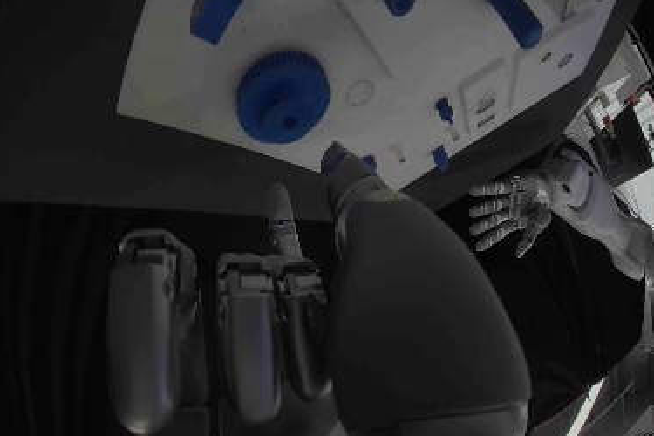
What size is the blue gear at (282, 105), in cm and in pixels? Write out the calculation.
True size: about 5.1 cm
Edge pixels: (282, 49), (282, 143)
Size in pixels = 143 - 49 = 94 px
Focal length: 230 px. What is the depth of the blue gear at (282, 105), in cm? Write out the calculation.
Distance = focal length * true size / size in pixels = 230 * 5.1 / 94 = 12.5 cm
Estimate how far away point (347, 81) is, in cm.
15.3
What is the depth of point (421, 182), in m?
0.411
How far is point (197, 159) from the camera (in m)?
0.164
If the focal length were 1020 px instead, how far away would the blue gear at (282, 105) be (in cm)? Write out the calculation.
Distance = focal length * true size / size in pixels = 1020 * 5.1 / 94 = 55.3 cm
